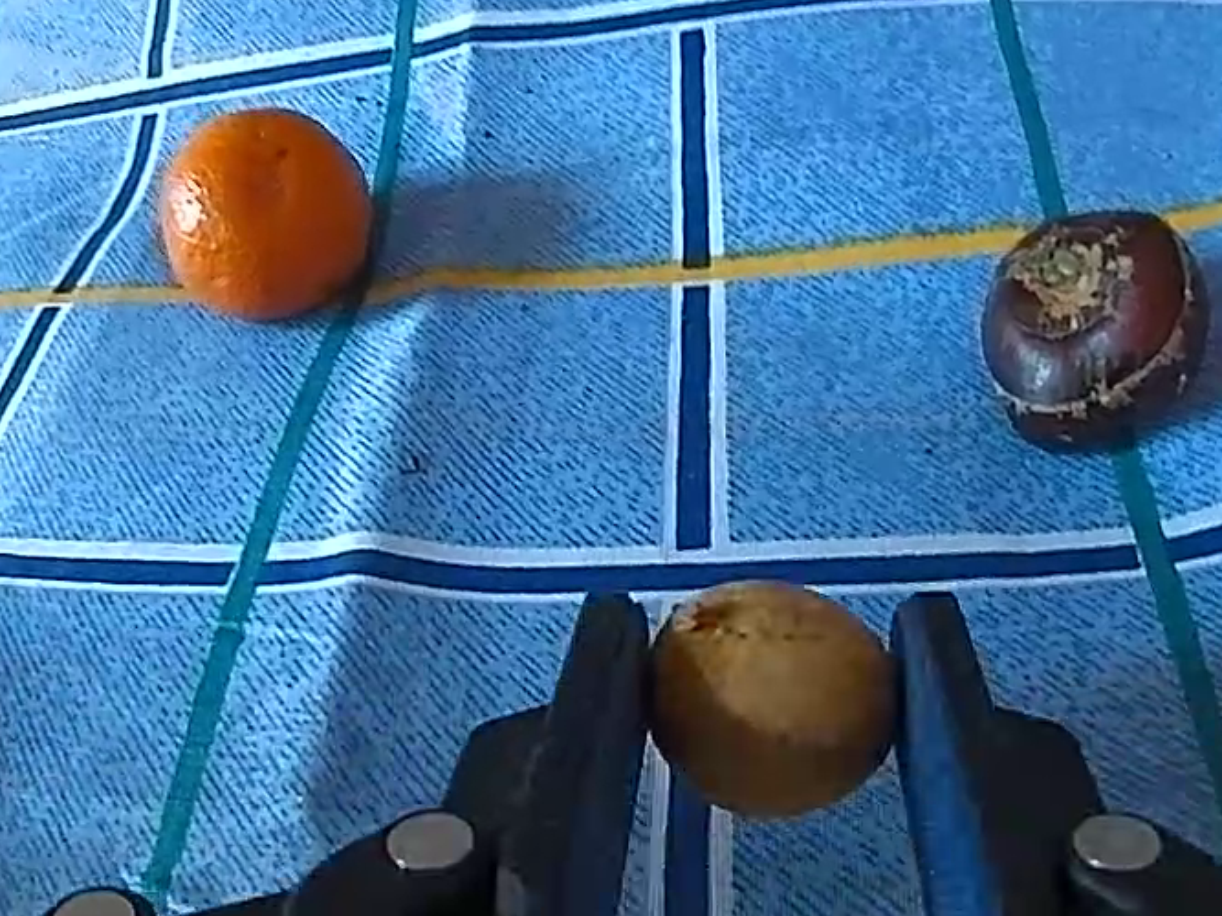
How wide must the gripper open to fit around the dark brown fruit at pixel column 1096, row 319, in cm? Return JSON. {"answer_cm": 4.1}
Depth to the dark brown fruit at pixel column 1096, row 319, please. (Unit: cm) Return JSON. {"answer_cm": 18.8}
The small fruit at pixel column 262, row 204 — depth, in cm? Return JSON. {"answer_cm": 21.0}
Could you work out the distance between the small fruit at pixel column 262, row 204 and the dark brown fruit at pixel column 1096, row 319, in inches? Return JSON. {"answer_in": 6.4}
